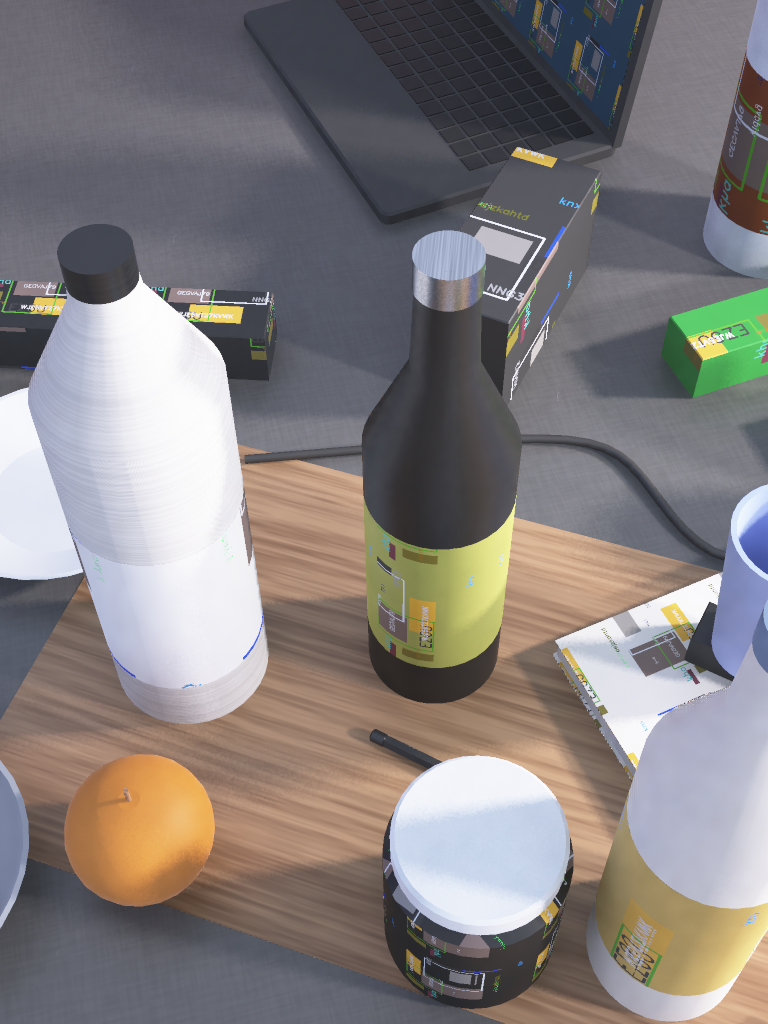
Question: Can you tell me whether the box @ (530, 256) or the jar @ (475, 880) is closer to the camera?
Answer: The jar

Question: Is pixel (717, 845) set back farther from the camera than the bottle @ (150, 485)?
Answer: No

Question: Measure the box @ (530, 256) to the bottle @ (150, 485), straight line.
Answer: About 369mm

